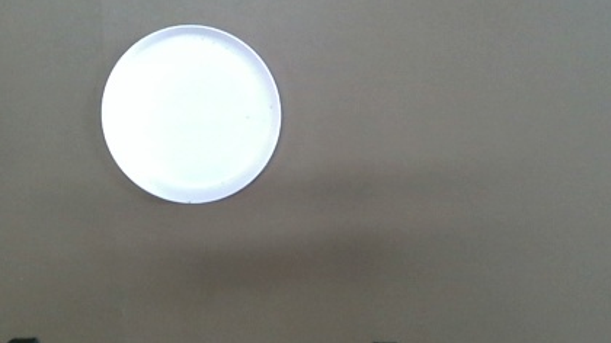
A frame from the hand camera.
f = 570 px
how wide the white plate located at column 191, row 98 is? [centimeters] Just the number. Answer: 18.5
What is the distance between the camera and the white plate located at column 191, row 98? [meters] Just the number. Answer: 0.595
